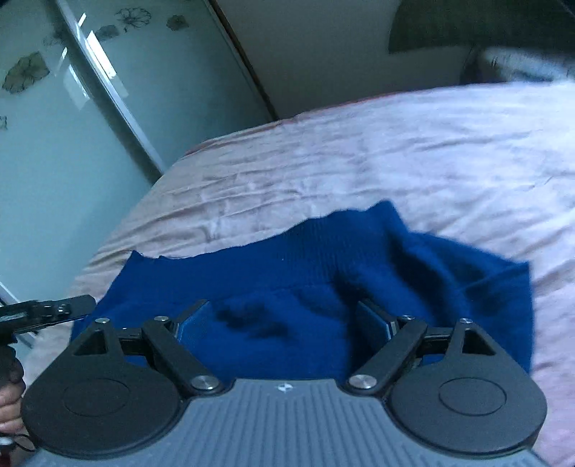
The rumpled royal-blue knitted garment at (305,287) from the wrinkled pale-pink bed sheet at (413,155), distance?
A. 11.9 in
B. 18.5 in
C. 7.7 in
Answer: C
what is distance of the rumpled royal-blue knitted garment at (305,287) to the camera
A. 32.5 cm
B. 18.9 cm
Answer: B
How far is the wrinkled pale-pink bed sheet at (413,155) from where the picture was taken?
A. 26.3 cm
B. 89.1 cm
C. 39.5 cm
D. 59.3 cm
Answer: A
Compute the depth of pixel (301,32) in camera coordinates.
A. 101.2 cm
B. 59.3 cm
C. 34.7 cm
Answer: A
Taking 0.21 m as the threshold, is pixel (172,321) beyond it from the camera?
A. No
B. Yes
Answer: A
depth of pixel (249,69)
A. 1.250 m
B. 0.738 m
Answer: A
